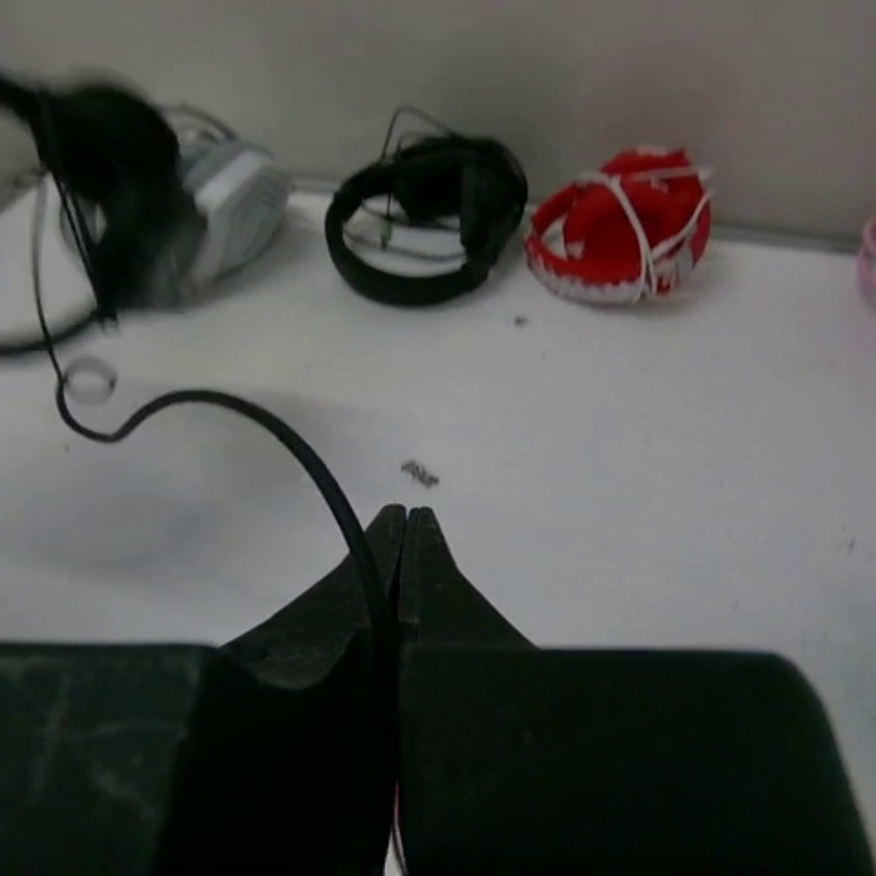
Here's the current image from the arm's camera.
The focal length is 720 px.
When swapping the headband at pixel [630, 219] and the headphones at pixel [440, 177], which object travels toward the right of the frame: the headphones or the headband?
the headphones
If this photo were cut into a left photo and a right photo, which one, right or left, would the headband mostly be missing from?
left
